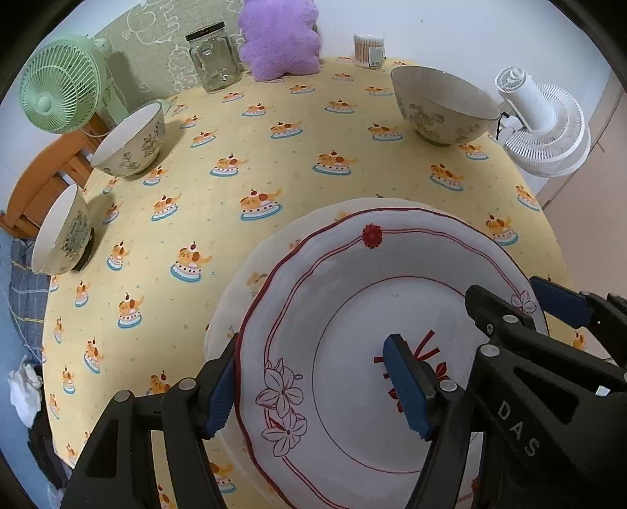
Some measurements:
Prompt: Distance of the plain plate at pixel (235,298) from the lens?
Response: 13.3 centimetres.

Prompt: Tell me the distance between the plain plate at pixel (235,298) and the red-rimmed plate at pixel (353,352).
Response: 7.3 centimetres.

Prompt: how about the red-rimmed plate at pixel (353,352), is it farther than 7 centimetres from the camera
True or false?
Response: True.

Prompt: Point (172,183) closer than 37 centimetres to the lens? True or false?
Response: True.

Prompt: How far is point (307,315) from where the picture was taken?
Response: 11.6 centimetres.

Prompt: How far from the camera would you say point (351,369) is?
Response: 12.0 centimetres.

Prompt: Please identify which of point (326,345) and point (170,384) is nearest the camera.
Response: Point (326,345).

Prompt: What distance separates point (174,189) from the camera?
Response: 23.2 centimetres.

